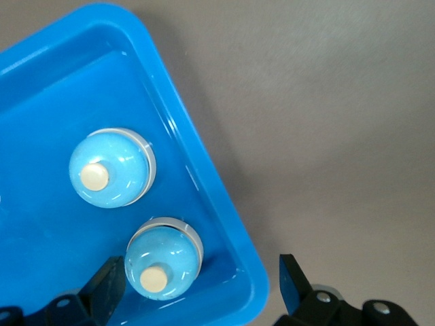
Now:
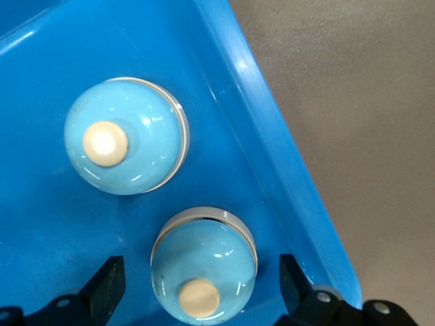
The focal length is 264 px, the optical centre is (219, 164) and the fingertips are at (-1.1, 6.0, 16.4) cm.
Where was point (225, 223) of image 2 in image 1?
[179, 229]
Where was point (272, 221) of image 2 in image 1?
[215, 229]
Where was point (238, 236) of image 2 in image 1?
[186, 238]
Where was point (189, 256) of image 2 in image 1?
[150, 251]
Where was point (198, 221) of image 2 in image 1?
[159, 227]
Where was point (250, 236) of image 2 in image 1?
[198, 239]
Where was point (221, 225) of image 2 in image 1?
[175, 230]
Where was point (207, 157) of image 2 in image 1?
[169, 181]
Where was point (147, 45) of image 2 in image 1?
[126, 103]
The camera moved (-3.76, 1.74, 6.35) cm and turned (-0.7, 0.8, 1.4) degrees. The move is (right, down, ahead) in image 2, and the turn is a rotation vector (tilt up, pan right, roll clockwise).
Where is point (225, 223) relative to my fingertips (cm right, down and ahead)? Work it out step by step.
In image 1: (179, 229)
Lens distortion: small
Corrected for the turn = (179, 229) rotated by (0.7, -0.8, -1.4) degrees = (177, 227)
Disparity in x = 177 − 225 = -48 px
Pixels from centre = 177 − 219 = -42 px
Depth = (focal length × move right − pixels from centre × move ahead) ÷ disparity = (264 × (-3.76) − (-42) × 6.35) ÷ (-48) = (-992.64 − (-266.7)) ÷ (-48) = -725.94 ÷ (-48) = 15.1 cm
Right of the camera = (x − centre x) × depth ÷ focal length = (225 − 219) × 15.1 ÷ 264 = 0.3 cm
Down from the camera = (y − centre y) × depth ÷ focal length = (223 − 164) × 15.1 ÷ 264 = 3.4 cm
From the fingertips = (right, down, depth) − fingertips = (0.3, 3.4, 15.1) − (-1.1, 6.0, 16.4) = (1.4, -2.6, -1.3) cm
Between the fingers? no
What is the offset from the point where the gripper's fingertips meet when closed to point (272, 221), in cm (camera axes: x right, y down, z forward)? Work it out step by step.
In image 1: (215, 229)
Lens distortion: small
Corrected for the turn = (215, 229) rotated by (0.7, -0.8, -1.4) degrees = (213, 226)
Disparity in x = 213 − 272 = -59 px
Pixels from centre = 213 − 219 = -6 px
Depth = (focal length × move right − pixels from centre × move ahead) ÷ disparity = (264 × (-3.76) − (-6) × 6.35) ÷ (-59) = (-992.64 − (-38.1)) ÷ (-59) = -954.54 ÷ (-59) = 16.2 cm
Right of the camera = (x − centre x) × depth ÷ focal length = (272 − 219) × 16.2 ÷ 264 = 3.3 cm
Down from the camera = (y − centre y) × depth ÷ focal length = (221 − 164) × 16.2 ÷ 264 = 3.5 cm
From the fingertips = (right, down, depth) − fingertips = (3.3, 3.5, 16.2) − (-1.1, 6.0, 16.4) = (4.4, -2.5, -0.2) cm
Between the fingers? no
